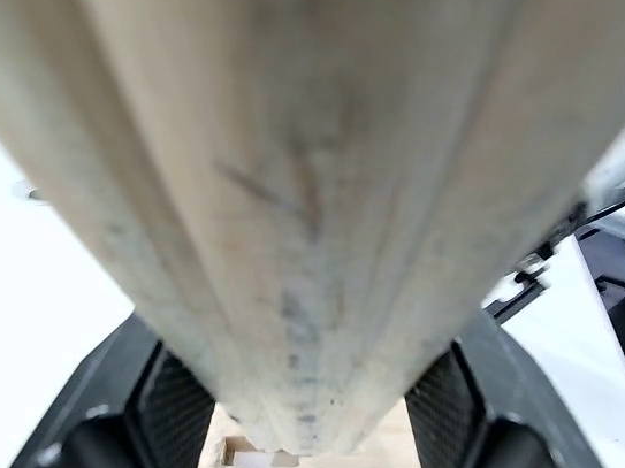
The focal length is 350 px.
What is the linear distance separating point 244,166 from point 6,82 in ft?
0.077

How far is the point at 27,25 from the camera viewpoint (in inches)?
1.26

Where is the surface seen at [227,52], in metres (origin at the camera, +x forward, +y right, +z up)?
(0.032, -0.008, 0.016)

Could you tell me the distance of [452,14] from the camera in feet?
0.099

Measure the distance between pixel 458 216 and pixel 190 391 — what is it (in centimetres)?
5.8

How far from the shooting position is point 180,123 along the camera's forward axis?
0.114ft

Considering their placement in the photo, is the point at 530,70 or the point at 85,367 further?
the point at 85,367

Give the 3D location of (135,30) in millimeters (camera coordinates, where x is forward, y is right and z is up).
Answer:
(31, -16, 18)

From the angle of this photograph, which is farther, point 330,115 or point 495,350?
point 495,350

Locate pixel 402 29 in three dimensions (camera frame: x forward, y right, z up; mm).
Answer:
(30, 8, 18)

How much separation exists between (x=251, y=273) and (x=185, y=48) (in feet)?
0.087

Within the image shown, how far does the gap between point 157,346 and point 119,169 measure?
0.118 ft

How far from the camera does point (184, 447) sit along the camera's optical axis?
66 mm

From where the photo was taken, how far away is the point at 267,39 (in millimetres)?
31

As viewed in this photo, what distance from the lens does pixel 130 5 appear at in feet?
0.100

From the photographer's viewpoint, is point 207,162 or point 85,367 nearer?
point 207,162

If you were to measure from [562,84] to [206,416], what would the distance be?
8.0cm

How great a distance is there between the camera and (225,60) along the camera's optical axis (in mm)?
32

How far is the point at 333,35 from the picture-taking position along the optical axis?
3.1 centimetres

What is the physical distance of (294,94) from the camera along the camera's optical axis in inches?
1.30
